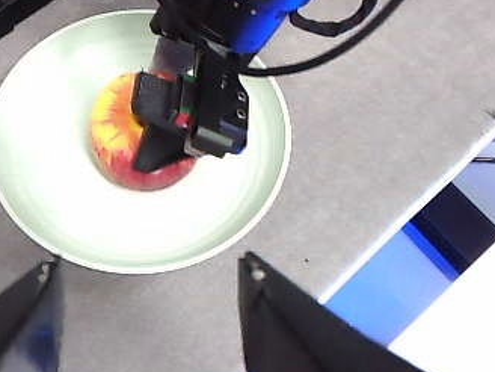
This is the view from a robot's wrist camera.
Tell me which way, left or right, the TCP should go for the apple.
left
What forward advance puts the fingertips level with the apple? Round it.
around 30 cm
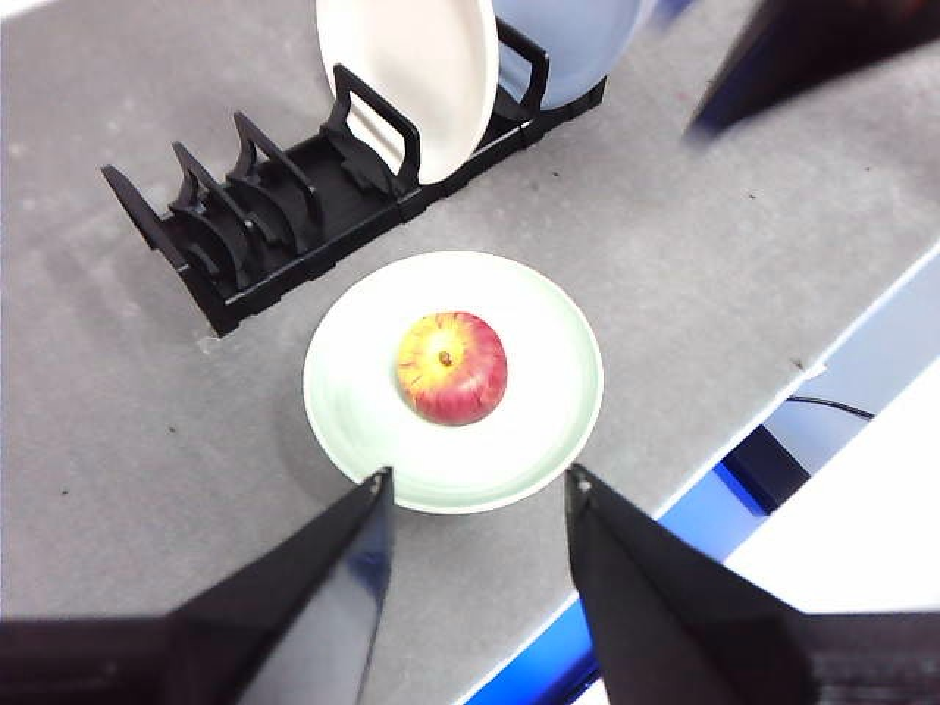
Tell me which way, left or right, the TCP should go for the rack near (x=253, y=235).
left
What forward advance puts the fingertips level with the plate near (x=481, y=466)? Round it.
around 28 cm
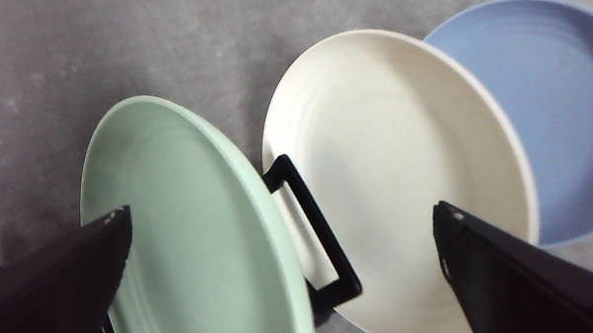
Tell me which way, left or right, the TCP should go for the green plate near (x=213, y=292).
left
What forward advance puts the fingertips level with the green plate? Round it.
around 9 cm
